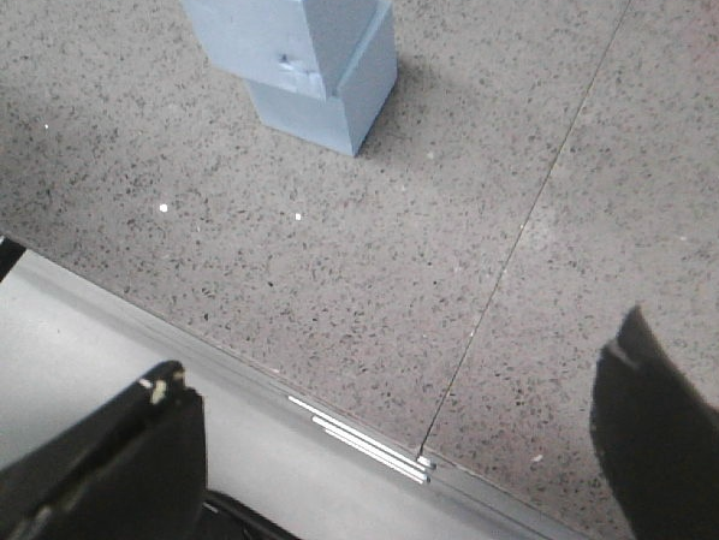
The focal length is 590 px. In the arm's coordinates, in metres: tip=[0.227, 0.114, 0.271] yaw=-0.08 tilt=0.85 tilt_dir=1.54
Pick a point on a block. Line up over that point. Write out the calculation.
Block: at (281, 25)
Going straight down, the gripper lands at: (420, 483)
Error right in the image ≈ -0.044 m
Error up in the image ≈ 0.157 m
Image right, in the arm's axes = (cos(yaw), sin(yaw)) = (cos(-0.08), sin(-0.08)) = (0.997, -0.080)
Image up, in the arm's axes = (-sin(yaw), cos(yaw)) = (0.080, 0.997)
Move = error right × image right + error up × image up = -0.044 × (0.997, -0.080) + 0.157 × (0.080, 0.997) = (-0.031, 0.160) m
Goal = tip + move = (0.227, 0.114) + (-0.031, 0.160) = (0.196, 0.274) m
Length of the move = √((-0.031)² + 0.160²) = 0.163 m
Already lined up (within 0.02 m)? 0.163 ≥ 0.02, so no
